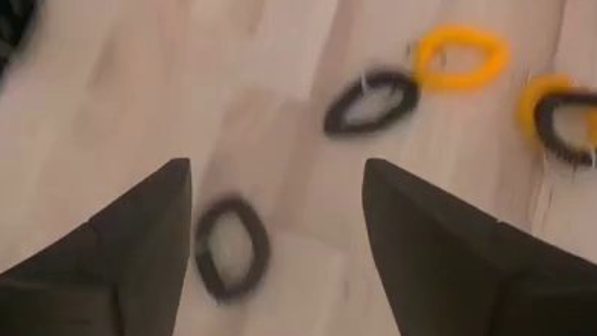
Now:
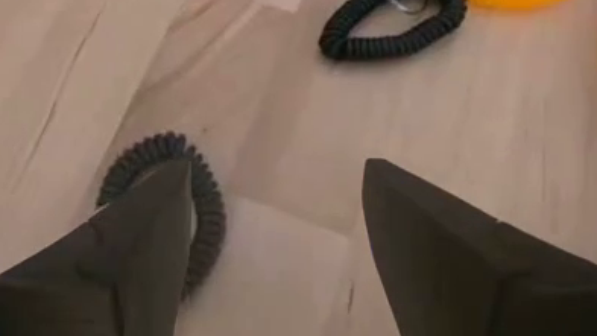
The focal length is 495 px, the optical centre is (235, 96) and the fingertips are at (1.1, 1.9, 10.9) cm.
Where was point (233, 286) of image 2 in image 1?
[272, 293]
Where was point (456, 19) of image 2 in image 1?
[414, 100]
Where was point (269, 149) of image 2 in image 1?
[295, 198]
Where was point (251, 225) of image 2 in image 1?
[286, 248]
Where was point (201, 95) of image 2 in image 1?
[249, 162]
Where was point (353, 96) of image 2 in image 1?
[347, 157]
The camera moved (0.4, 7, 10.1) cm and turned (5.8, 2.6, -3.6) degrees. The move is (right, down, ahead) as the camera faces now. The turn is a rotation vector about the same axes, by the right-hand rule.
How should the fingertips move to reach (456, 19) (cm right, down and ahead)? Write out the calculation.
Match in image 1: (414, 100)
Lens distortion: small
With the camera's turn undone = (414, 100) rotated by (-5.8, -2.6, 3.6) degrees = (388, 160)
Disparity in y = 160 - 19 = 141 px
Pixels from centre = 160 - 96 = 64 px
Depth = (focal length * move down - pixels from centre * move ahead) / disparity = (495 * 7 - 64 * 10.1) / 141 = (3465 - 646.4) / 141 = 2818.6 / 141 = 20.0 cm
Right of the camera = (x - centre x) * depth / focal length = (456 - 235) * 20.0 / 495 = 8.9 cm
Down from the camera = (y - centre y) * depth / focal length = (19 - 96) * 20.0 / 495 = -3.1 cm
From the fingertips = (right, down, depth) - fingertips = (8.9, -3.1, 20.0) - (1.1, 1.9, 10.9) = (7.8, -5.0, 9.1) cm
Is that point where the fingertips would close? no
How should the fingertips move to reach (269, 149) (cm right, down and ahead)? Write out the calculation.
Match in image 1: (295, 198)
Lens distortion: small
With the camera's turn undone = (295, 198) rotated by (-5.8, -2.6, 3.6) degrees = (265, 254)
Disparity in y = 254 - 149 = 105 px
Pixels from centre = 254 - 96 = 158 px
Depth = (focal length * move down - pixels from centre * move ahead) / disparity = (495 * 7 - 158 * 10.1) / 105 = (3465 - 1595.8) / 105 = 1869.2 / 105 = 17.8 cm
Right of the camera = (x - centre x) * depth / focal length = (269 - 235) * 17.8 / 495 = 1.2 cm
Down from the camera = (y - centre y) * depth / focal length = (149 - 96) * 17.8 / 495 = 1.9 cm
From the fingertips = (right, down, depth) - fingertips = (1.2, 1.9, 17.8) - (1.1, 1.9, 10.9) = (0.1, 0.0, 6.9) cm
Is that point where the fingertips would close? no
